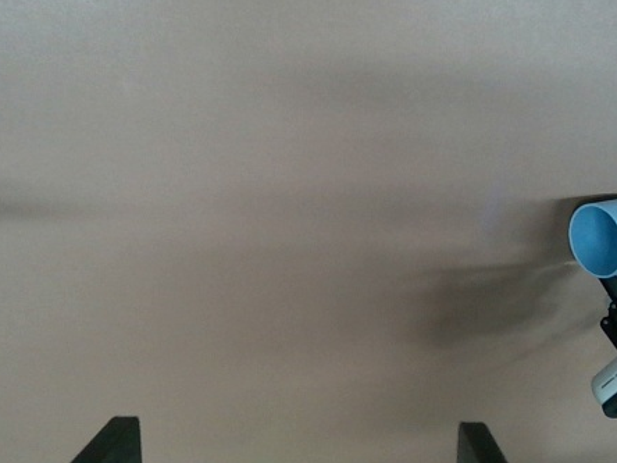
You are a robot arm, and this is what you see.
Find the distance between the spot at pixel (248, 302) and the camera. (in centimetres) 54.0 centimetres.
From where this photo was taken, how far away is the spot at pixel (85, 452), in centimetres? 12.9 centimetres.
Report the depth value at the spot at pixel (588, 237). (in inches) 21.5 inches.
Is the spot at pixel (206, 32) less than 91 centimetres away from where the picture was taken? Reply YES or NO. YES.
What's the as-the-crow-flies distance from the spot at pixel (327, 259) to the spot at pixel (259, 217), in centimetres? 8.1 centimetres.
